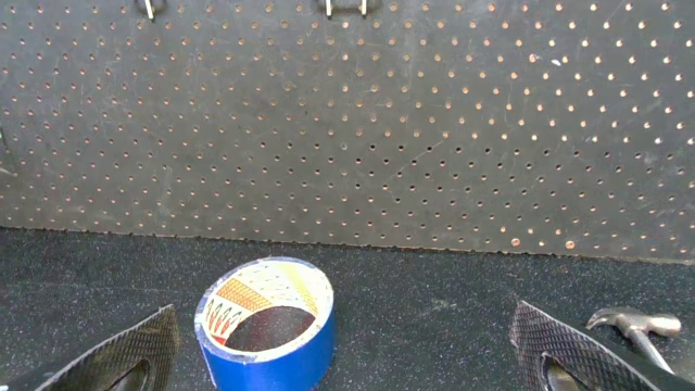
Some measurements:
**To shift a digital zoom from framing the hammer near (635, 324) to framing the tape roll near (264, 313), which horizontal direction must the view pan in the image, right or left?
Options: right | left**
left

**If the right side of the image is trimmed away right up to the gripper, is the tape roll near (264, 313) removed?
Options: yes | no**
no

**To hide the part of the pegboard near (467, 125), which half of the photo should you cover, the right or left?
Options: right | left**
right

